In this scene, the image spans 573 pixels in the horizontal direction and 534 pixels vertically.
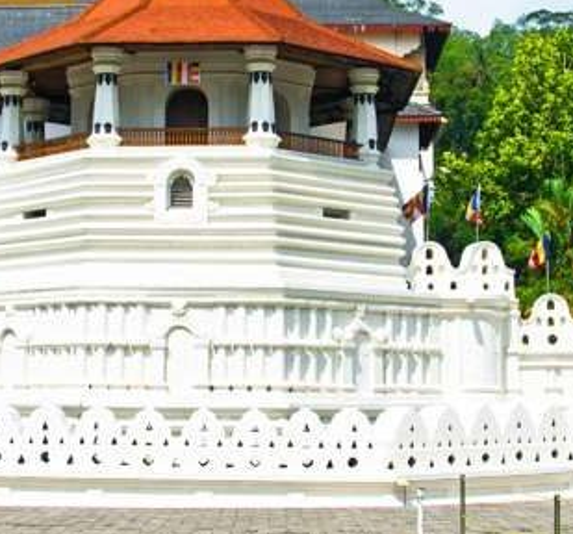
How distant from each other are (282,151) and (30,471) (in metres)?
10.7

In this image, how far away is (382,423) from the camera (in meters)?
23.0

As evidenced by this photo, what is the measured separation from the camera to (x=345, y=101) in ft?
120

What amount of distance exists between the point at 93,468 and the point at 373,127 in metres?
12.8

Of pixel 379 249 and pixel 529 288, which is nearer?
pixel 379 249

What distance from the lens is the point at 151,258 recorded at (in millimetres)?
30673

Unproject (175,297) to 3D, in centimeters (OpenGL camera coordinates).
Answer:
(-197, -54, -2905)

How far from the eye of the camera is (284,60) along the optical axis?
31694mm

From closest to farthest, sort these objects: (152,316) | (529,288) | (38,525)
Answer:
(38,525) < (152,316) < (529,288)

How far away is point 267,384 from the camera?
94.7 feet

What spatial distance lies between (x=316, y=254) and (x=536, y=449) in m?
7.87

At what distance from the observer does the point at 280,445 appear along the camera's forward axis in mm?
22920

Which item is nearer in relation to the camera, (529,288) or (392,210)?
(392,210)

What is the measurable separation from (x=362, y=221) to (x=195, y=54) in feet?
15.2

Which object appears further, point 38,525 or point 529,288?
point 529,288

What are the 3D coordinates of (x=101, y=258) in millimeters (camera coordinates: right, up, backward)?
(-3466, 155, -30667)

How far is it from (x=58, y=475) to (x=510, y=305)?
12.0 meters

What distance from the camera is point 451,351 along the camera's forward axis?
1246 inches

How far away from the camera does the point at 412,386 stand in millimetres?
30973

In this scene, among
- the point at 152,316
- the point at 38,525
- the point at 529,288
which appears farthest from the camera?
the point at 529,288

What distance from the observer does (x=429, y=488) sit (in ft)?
75.2

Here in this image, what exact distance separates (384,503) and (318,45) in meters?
11.8

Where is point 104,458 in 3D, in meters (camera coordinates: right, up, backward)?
(-2.54, -2.68, -22.99)
